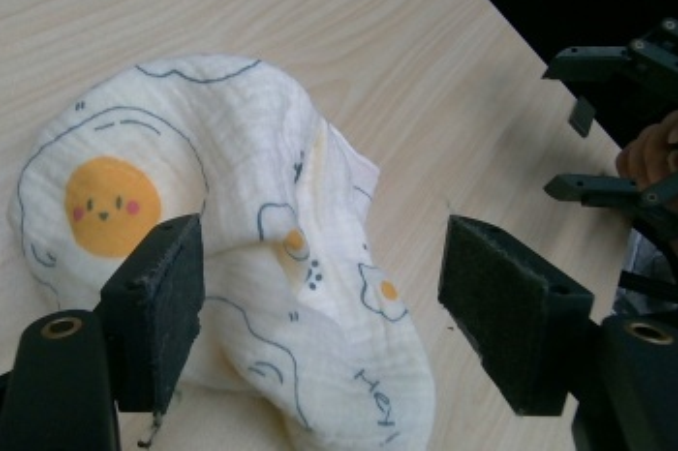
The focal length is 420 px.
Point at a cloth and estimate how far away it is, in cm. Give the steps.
Position in the image: (200, 136)
Opposite edges: (56, 120), (417, 336)
Size in pixels = √((417 - 56)² + (336 - 120)²) = 421 px
Physical size ≈ 16.4 cm
Depth = focal length · physical size / size in pixels = 420 · 16.4 / 421 = 16.4 cm
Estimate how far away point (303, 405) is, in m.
0.132
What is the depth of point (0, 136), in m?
0.161
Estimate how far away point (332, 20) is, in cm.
27.0
